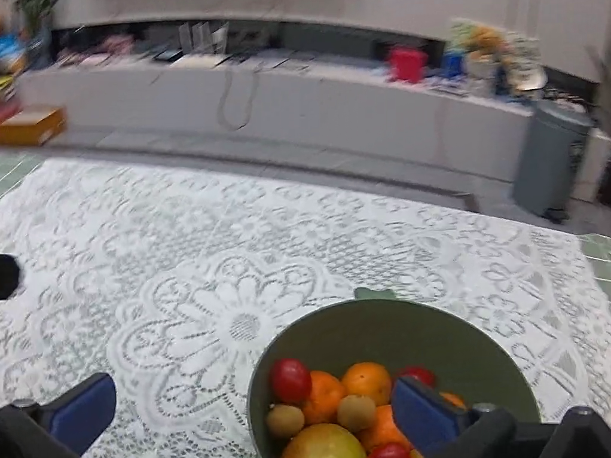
If the robot was trying to centre the grey bin at (552, 155), did its aim overshoot to the left?
Answer: yes
If you slide a sheet of paper up over the printed photo from its bottom edge, which of the red fruit at (290, 378) or the large yellow-green fruit at (323, 457) gets hidden first?
Answer: the large yellow-green fruit
Would a sleeve tailored to the red fruit at (290, 378) be too loose on the grey bin at (552, 155)?
Answer: no
Suppose a gap were cut just big enough for the red fruit at (290, 378) to drop through. Could the grey bin at (552, 155) be dropped through it?
Answer: no
